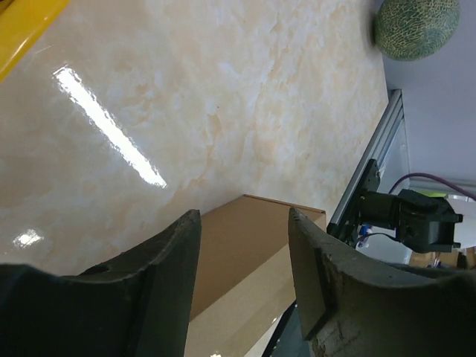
How far past the fingertips, in the pointing direction, is the yellow tray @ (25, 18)? In cm, please. Round it. Reply in plain English.
=> Close to 3cm.
Would you say the plain brown cardboard express box @ (243, 282) is less than 4cm from the gripper's fingertips? Return a boolean.
=> false
Left or right: where is the yellow tray relative to the jaws? Reply in plain English.
=> It's left for the yellow tray.
